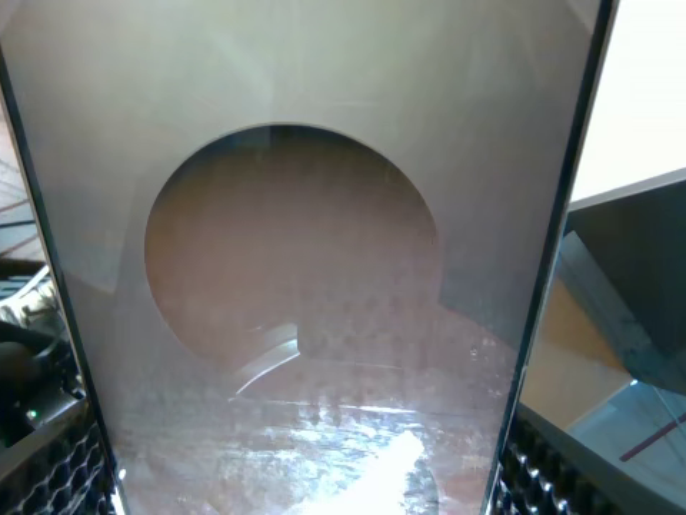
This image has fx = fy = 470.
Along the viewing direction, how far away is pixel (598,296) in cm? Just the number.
104.2
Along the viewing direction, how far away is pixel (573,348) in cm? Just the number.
103.4
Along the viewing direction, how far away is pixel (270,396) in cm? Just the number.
8.5
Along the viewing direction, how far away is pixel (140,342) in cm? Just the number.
8.0
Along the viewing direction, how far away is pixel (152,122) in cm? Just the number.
6.5
